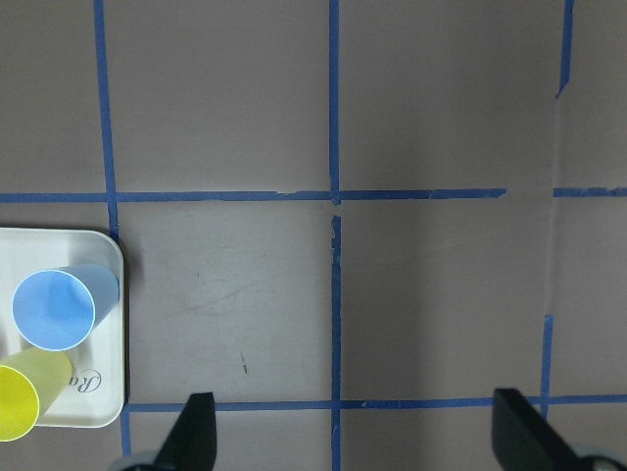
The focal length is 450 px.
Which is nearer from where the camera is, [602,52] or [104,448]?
[602,52]

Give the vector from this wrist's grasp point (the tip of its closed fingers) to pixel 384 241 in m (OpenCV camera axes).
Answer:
(0.062, -0.053, 0.338)

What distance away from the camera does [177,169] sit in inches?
19.08

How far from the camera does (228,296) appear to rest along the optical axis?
0.504 meters

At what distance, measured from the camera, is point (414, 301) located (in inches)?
20.00

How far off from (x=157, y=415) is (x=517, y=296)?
0.431 metres

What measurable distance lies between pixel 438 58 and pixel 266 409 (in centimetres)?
42.9

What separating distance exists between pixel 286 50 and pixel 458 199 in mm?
241

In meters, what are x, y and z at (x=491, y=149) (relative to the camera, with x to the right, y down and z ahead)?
(0.188, -0.094, 0.488)

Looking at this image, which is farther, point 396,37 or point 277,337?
point 277,337

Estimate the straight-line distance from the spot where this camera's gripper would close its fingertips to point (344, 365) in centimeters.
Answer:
36.7

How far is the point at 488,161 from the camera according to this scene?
0.489m

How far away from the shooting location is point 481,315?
0.511 meters

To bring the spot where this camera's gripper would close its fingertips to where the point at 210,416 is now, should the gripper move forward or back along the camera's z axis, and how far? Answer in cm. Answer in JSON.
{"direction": "back", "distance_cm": 2.2}

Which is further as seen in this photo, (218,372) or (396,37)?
(218,372)

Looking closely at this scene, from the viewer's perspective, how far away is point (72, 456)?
1.720 ft

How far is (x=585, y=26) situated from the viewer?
47.3cm

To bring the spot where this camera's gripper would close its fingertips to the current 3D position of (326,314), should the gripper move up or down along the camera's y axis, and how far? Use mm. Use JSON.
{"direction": "down", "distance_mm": 29}

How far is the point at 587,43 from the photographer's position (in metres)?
0.475

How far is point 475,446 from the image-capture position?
1.747 feet

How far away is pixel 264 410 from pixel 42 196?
338 millimetres

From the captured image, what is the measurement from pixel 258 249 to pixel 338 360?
155 millimetres

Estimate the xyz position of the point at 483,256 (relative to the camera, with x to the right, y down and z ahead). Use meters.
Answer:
(0.185, 0.021, 0.503)

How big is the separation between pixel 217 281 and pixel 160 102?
0.199 metres

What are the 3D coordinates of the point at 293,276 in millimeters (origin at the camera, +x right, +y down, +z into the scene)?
(-25, 43, 502)
